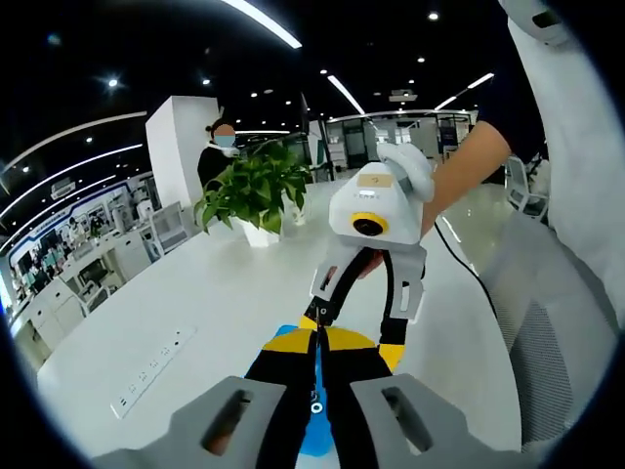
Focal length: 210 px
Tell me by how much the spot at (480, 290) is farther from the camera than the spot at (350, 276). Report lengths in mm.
around 112 millimeters

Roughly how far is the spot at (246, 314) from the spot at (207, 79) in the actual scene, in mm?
around 3752 millimeters

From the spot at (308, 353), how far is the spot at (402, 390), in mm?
around 47 millimeters

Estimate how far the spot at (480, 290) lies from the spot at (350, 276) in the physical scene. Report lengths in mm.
around 322 millimeters

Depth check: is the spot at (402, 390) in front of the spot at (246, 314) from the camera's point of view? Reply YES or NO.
YES

